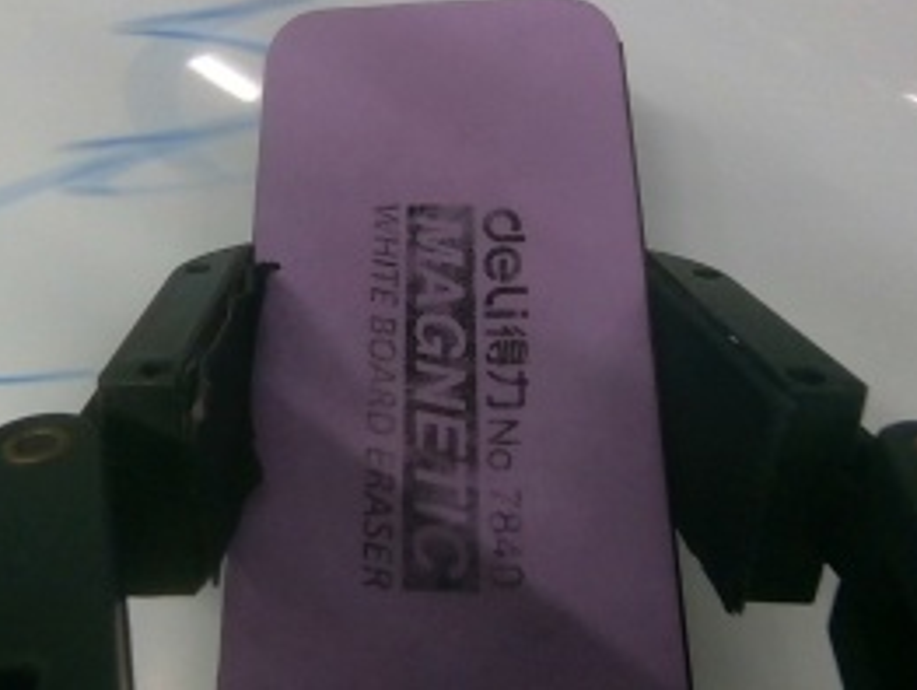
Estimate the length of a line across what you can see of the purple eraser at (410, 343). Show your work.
Real span ≈ 4.2 cm
Edges: (260, 343), (645, 343)
Span in pixels = 645 - 260 = 385 px
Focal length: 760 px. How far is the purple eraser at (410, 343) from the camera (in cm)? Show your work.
Distance from the camera = focal length * real span / span in pixels = 760 * 4.2 / 385 = 8.3 cm
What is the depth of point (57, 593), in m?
0.050
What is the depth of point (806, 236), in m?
0.126
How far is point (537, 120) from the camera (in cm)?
8.9
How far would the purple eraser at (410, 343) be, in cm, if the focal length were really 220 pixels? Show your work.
Distance from the camera = focal length * real span / span in pixels = 220 * 4.2 / 385 = 2.4 cm
